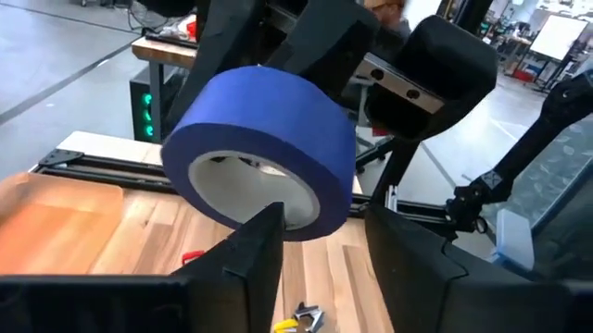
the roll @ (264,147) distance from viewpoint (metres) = 0.08
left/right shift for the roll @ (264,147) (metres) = left: 0.02
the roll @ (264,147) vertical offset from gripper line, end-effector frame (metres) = up: 0.03
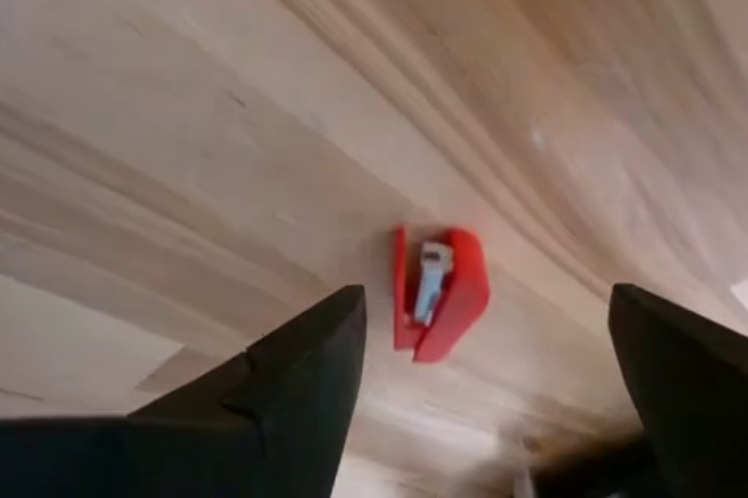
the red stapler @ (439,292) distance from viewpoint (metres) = 0.13
